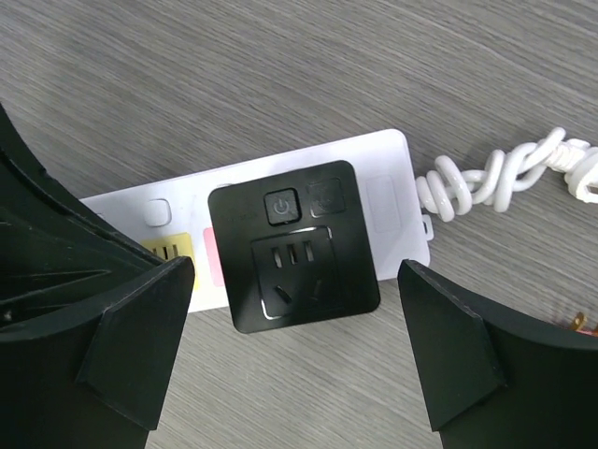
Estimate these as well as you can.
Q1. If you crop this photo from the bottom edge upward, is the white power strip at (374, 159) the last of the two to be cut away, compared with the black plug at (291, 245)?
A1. yes

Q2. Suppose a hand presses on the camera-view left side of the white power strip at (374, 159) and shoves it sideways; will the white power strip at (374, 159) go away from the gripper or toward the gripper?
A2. away from the gripper

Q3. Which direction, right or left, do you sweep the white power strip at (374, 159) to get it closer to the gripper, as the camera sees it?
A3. left

